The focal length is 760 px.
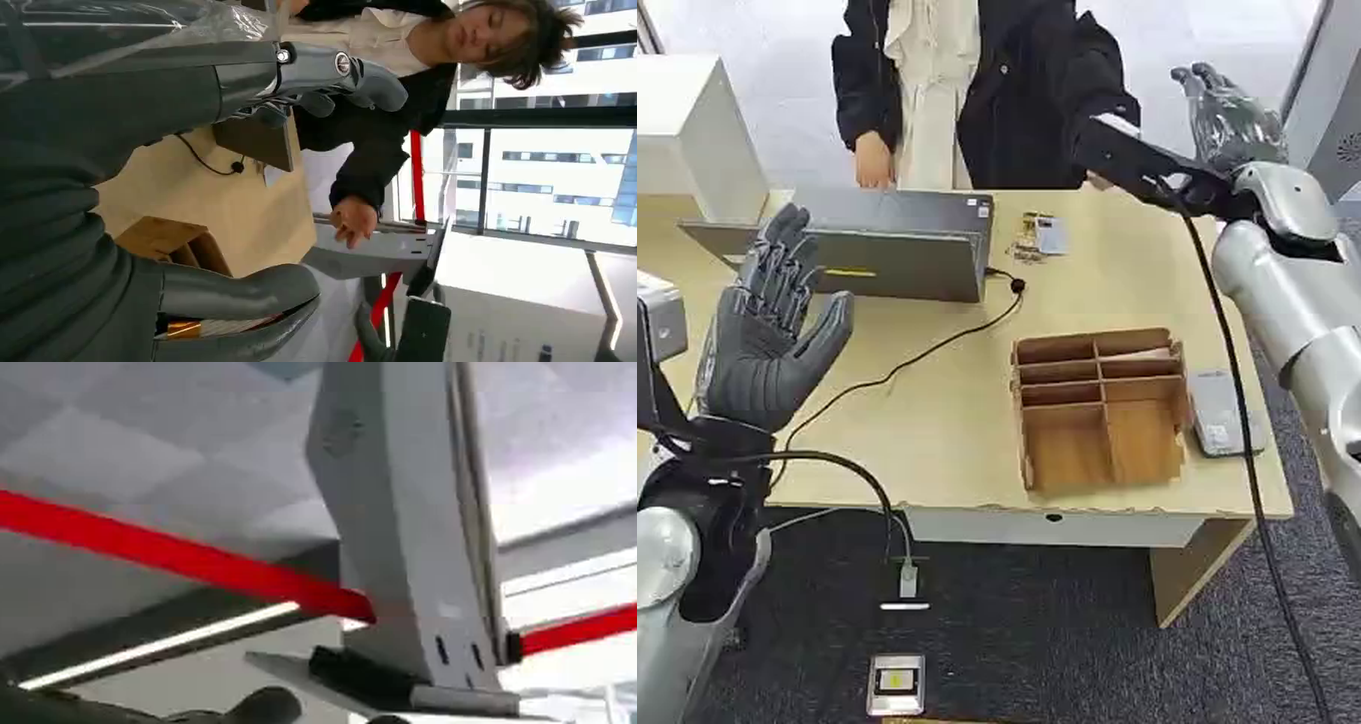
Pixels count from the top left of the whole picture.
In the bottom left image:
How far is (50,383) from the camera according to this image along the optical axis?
2165 mm

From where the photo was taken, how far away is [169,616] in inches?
168.19

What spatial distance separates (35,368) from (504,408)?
1.408 m

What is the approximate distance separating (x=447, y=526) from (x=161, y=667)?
9.641 feet

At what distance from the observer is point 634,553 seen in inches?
134.06

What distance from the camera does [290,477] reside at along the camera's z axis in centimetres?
282.3

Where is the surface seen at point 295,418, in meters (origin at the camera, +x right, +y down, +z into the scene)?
(-0.066, -0.388, 2.417)

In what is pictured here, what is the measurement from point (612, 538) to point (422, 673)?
103.09 inches

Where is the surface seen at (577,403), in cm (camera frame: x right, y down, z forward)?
(85.5, -45.9, 244.4)

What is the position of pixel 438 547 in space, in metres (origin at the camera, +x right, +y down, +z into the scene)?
(0.211, 0.008, 1.320)

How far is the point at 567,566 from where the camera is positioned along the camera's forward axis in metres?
3.572

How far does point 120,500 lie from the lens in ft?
9.683

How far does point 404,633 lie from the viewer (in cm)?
118.9

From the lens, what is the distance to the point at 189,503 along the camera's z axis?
301.6 centimetres

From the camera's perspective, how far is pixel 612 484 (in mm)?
3079

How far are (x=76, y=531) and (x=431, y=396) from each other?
30.63 inches
